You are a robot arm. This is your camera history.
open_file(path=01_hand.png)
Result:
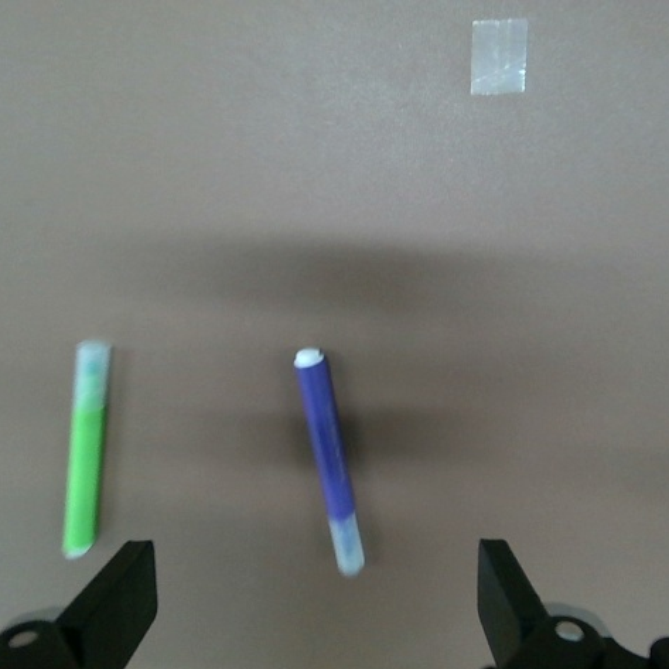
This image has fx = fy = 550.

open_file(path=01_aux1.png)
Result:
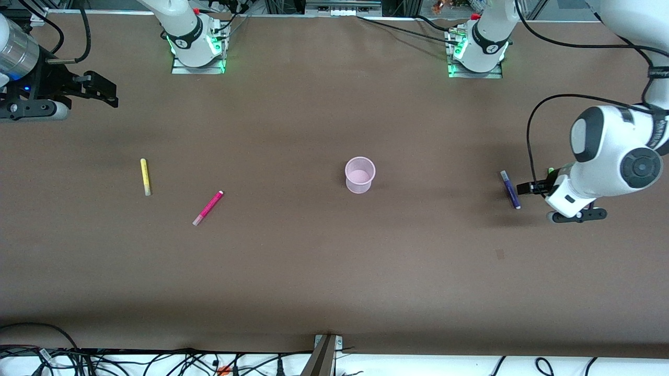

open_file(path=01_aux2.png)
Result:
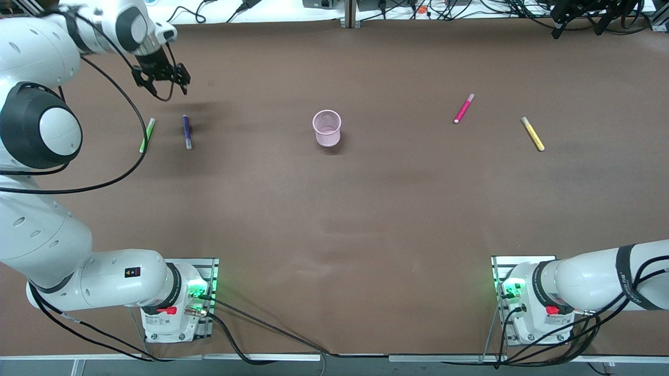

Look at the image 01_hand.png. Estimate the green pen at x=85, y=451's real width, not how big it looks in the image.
The real-world width of the green pen at x=85, y=451 is close to 1.9 cm.
